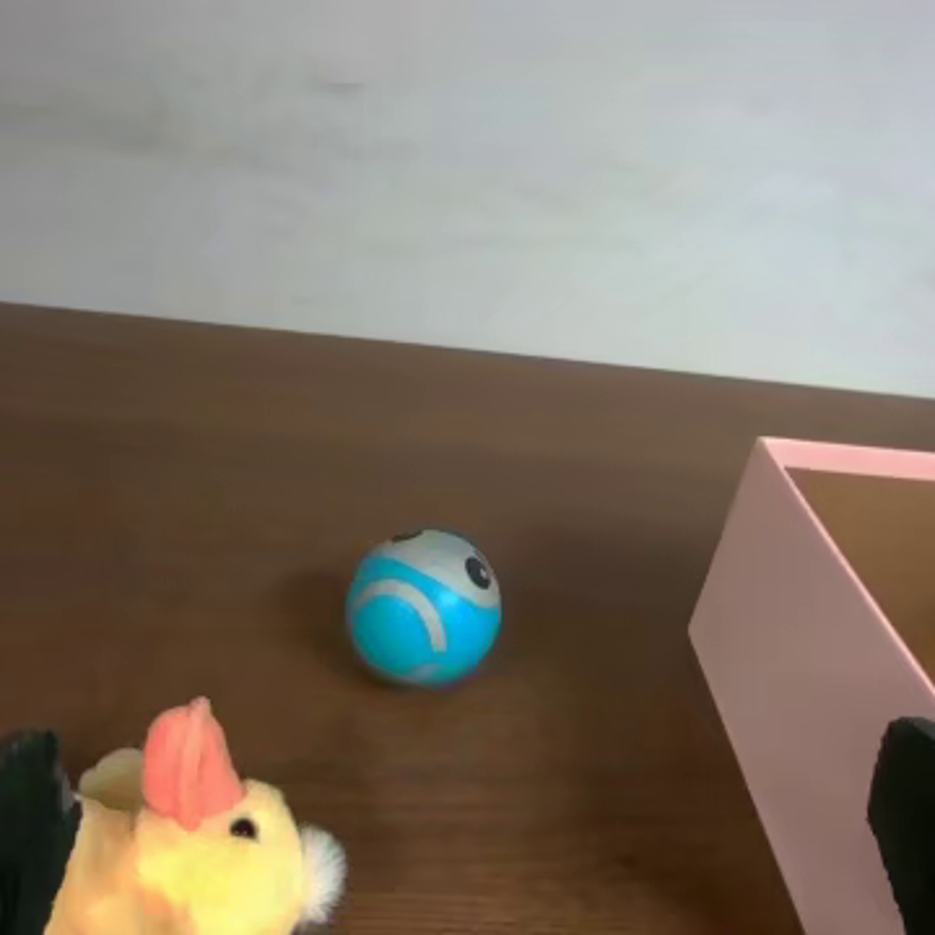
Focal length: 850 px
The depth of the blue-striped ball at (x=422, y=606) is 29.8 centimeters.
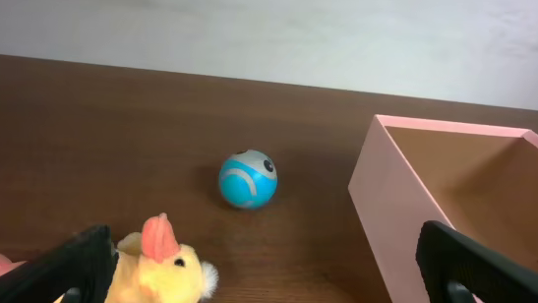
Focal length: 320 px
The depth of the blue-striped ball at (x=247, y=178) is 29.8 centimeters.
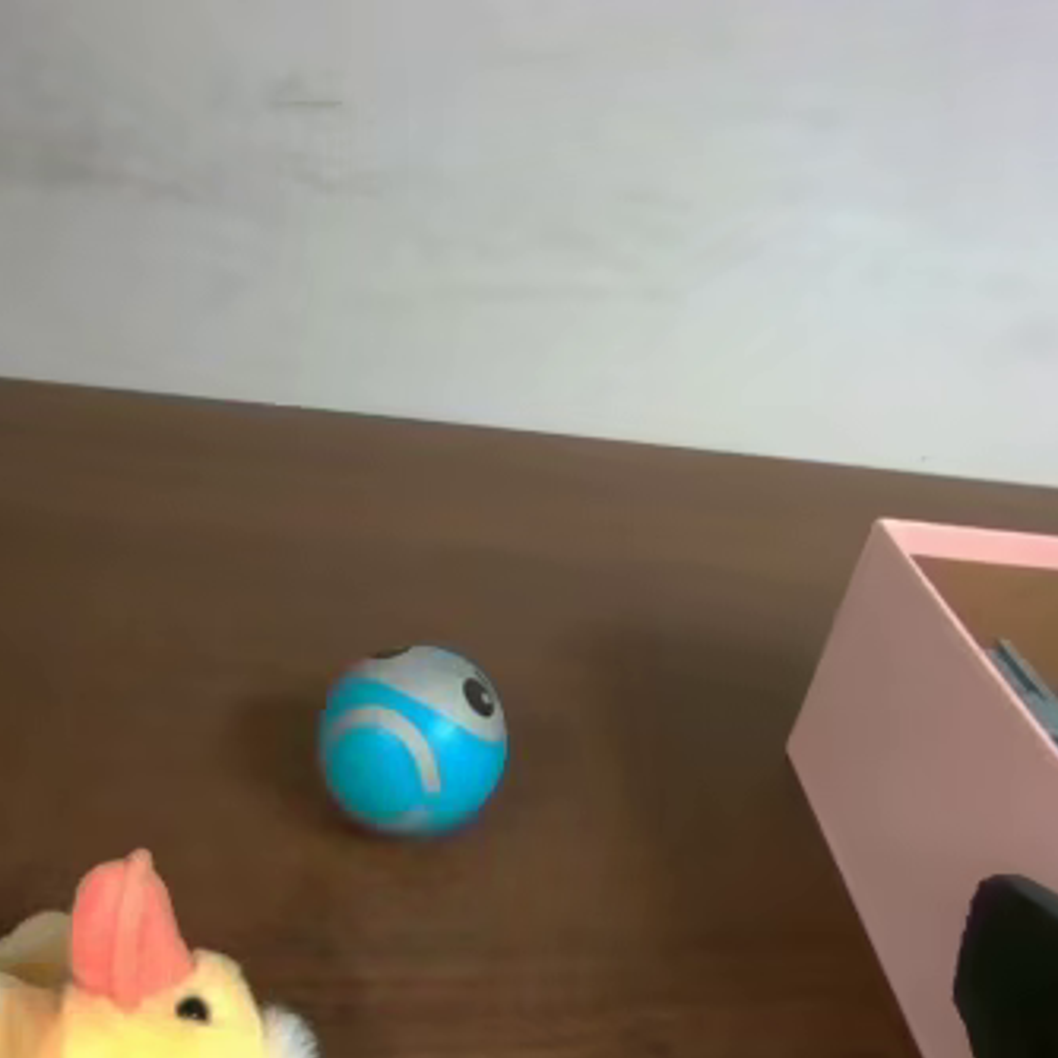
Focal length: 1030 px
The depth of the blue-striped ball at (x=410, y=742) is 29.7 centimeters.
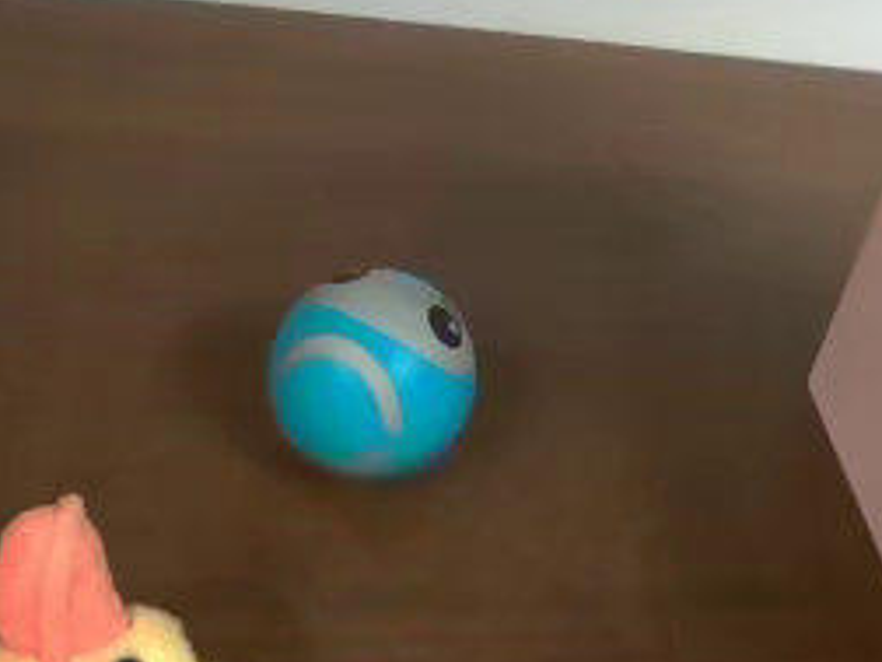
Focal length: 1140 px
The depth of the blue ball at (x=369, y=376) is 29.7 centimeters.
